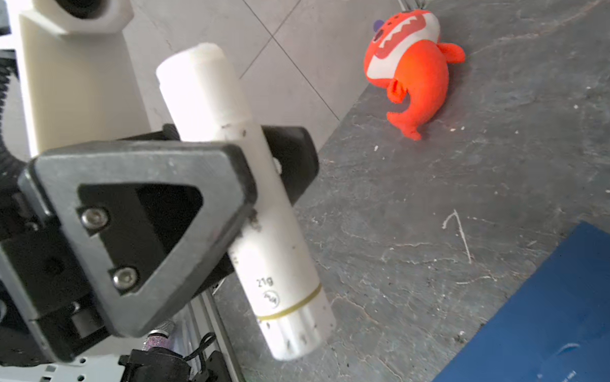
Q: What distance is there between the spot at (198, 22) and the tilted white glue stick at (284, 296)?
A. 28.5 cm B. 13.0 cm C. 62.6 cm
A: C
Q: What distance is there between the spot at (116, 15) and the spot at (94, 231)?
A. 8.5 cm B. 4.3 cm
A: A
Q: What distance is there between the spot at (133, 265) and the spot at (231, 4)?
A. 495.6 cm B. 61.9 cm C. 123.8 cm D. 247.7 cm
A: B
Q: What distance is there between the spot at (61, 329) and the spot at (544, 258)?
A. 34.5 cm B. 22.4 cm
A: A
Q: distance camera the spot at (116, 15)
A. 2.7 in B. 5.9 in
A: B
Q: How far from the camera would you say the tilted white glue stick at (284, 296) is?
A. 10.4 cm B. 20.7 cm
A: A
